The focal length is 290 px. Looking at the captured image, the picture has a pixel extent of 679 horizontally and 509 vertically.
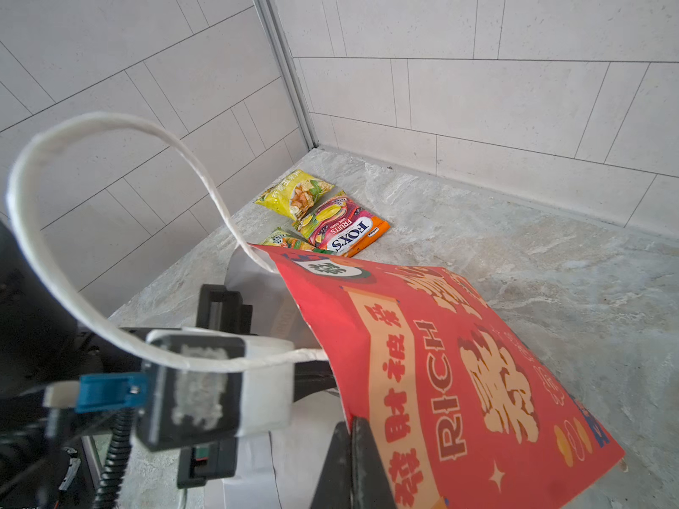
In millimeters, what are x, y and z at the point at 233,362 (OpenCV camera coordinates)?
(-38, 37, 104)

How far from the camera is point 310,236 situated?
56.2 cm

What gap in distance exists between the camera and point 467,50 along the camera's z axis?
451 millimetres

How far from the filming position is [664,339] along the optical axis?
1.020ft

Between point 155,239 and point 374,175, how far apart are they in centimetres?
54.1

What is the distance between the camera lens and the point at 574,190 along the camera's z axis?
45.5 centimetres

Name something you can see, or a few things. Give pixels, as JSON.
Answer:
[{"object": "white cord handle", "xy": [90, 132]}]

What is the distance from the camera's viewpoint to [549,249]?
42.5cm

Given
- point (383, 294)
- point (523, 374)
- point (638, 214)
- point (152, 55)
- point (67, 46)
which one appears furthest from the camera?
point (152, 55)

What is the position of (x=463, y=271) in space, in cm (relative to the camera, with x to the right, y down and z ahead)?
(19.8, 2.7, 44.4)

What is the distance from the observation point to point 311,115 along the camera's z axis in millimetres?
827

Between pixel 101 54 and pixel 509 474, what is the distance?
0.78m

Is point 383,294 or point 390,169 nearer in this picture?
point 383,294

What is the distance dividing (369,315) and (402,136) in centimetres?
58.6

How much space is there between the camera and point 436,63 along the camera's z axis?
0.50 m

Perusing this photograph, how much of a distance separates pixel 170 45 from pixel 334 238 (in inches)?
19.23

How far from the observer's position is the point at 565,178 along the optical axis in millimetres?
455

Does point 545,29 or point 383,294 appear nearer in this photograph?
point 383,294
